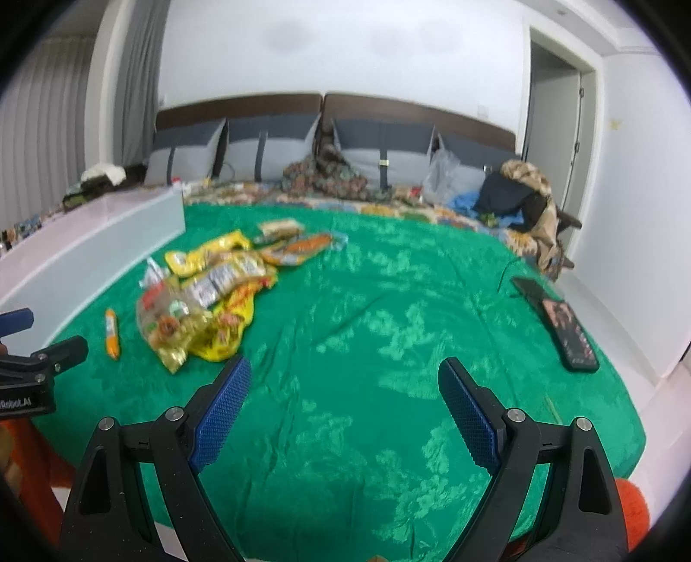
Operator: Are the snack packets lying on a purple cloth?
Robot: No, the cloth under the packets is green.
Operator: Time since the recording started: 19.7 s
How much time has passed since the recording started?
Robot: 19.7 seconds
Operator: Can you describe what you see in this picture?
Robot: I see a bedroom with a patterned cloth spread out in front of me, some colourful packets and a dark phone-like object on it, and grey cushions against a brown headboard at the back.
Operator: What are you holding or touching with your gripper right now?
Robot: My gripper is open and isn't holding anything.
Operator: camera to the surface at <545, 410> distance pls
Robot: 20.9 centimeters
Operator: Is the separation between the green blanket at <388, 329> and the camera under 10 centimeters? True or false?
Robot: false
